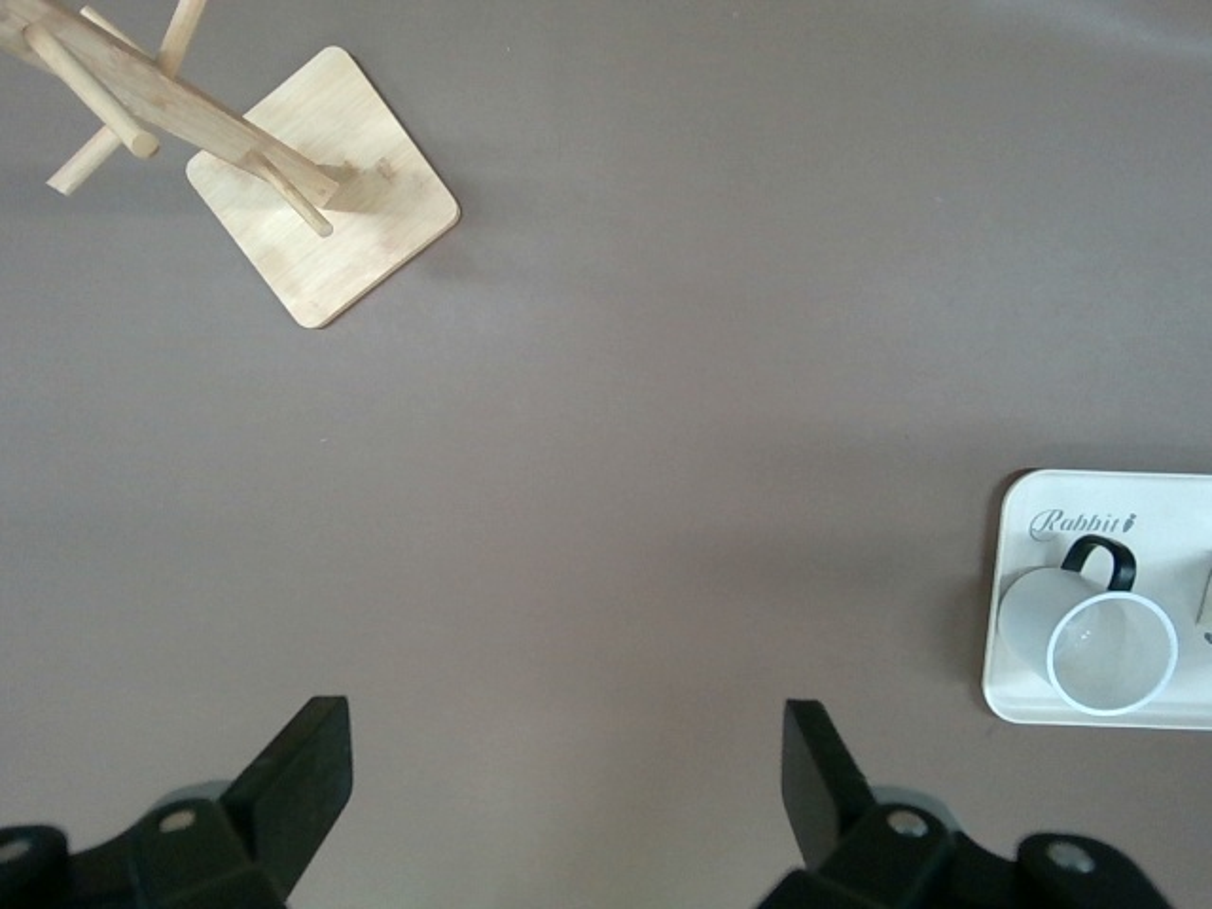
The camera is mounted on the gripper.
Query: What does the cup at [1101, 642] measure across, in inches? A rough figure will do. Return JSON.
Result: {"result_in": 4}
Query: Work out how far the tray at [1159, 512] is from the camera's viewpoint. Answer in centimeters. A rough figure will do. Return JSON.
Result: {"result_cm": 61}
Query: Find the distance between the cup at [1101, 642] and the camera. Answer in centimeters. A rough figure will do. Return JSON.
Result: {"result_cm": 61}
